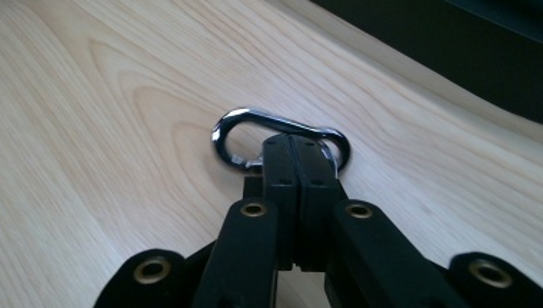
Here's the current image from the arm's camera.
What depth does the camera see the silver carabiner clip seen at (246, 118) at? Answer in a sentence.
Looking through the camera, the silver carabiner clip seen at (246, 118) is about 0.099 m away.
what is distance between the silver carabiner clip seen at (246, 118) and the point at (172, 49)
Answer in a sentence.
The distance of the silver carabiner clip seen at (246, 118) from the point at (172, 49) is about 0.075 m.
The point at (172, 49) or the point at (380, 302): which one is farther away from the camera? Answer in a sentence.
Looking at the point at (172, 49) and the point at (380, 302), the one further back is the point at (172, 49).
Depth comparison between the point at (472, 202) and the point at (22, 70): which is farther? Answer in a sentence.
Between the point at (472, 202) and the point at (22, 70), the object deeper in the scene is the point at (22, 70).
When you look at this photo, can you tell me which of the two, the point at (296, 100) or the point at (340, 262), is positioned farther away from the camera that took it? Answer in a sentence.
Given the point at (296, 100) and the point at (340, 262), the farther one from the lens is the point at (296, 100).
What distance is there between the point at (22, 70) and the point at (296, 100)? Answer in a sentence.
Going straight from the point at (22, 70) to the point at (296, 100) covers 0.140 m.
Would you say the point at (233, 59) lies more than 0.09 m from where the camera is?
Yes.
Determine the distance from the point at (380, 302) to the point at (472, 202). Answer in a sentence.
The actual distance between the point at (380, 302) and the point at (472, 202) is close to 0.075 m.
